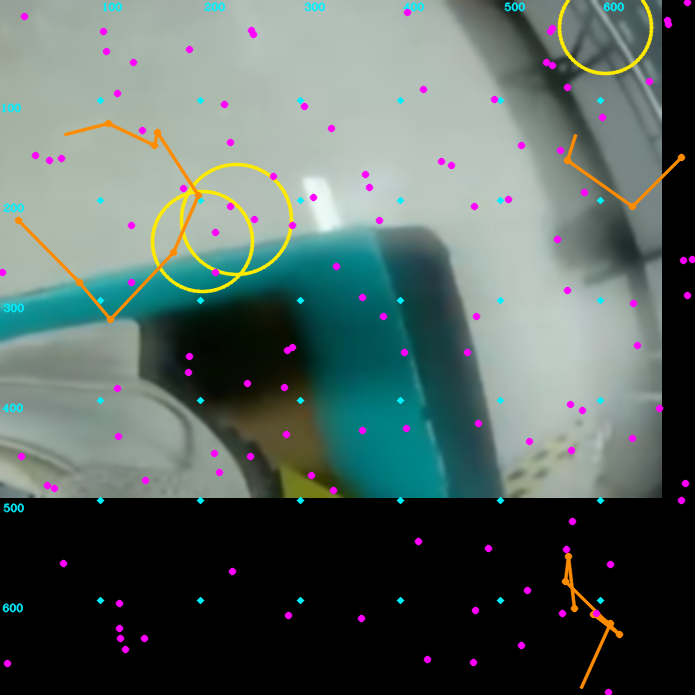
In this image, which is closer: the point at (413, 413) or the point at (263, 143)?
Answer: point at (413, 413)
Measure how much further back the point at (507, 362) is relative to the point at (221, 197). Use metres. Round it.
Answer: 0.3
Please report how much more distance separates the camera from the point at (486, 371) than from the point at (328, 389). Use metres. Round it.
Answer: 1.2
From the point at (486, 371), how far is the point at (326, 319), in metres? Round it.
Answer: 1.4
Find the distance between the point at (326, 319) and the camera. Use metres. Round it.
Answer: 0.4
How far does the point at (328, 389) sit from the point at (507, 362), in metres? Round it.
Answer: 1.4
